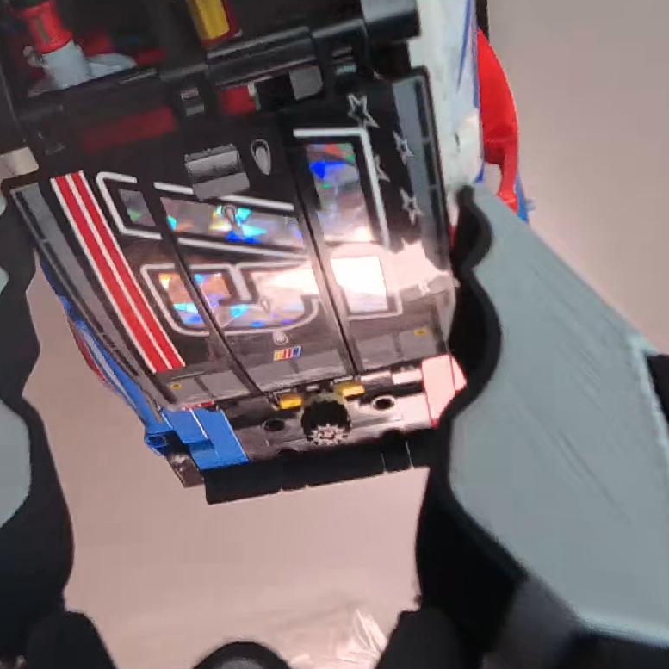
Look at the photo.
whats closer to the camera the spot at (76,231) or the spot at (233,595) The spot at (76,231).
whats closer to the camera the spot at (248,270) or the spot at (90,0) The spot at (90,0).
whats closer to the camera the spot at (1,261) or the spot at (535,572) The spot at (535,572).
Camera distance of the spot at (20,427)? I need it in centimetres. 7.6 centimetres.
